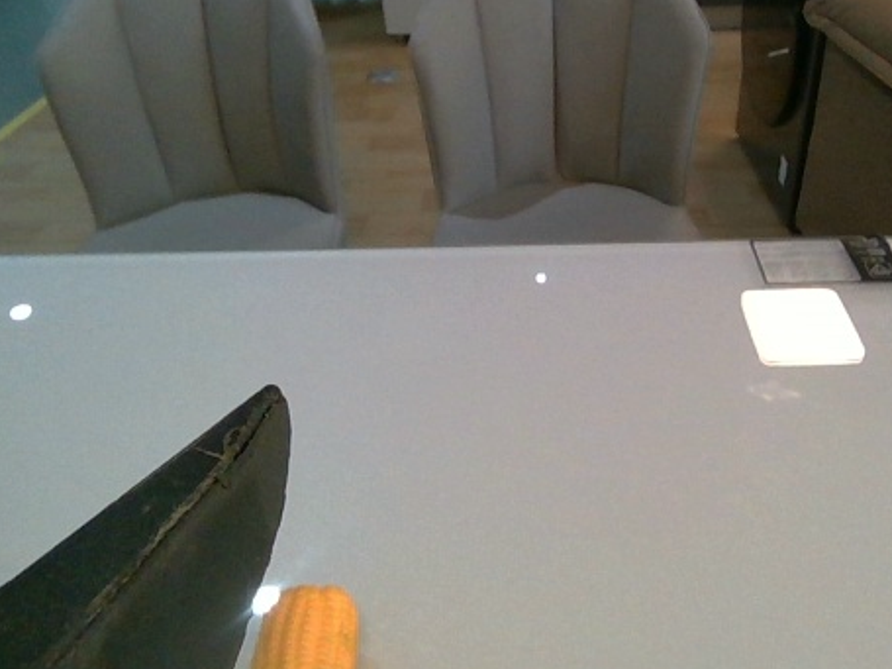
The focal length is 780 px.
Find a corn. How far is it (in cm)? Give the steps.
Position in the image: (306, 642)
Edge pixels: (257, 645), (357, 645)
Size in pixels = 357 - 257 = 100 px
Actual size ≈ 4.8 cm
Depth = focal length × actual size / size in pixels = 780 × 4.8 / 100 = 37.4 cm
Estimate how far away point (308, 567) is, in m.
0.471
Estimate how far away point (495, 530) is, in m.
0.502
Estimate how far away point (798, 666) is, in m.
0.427
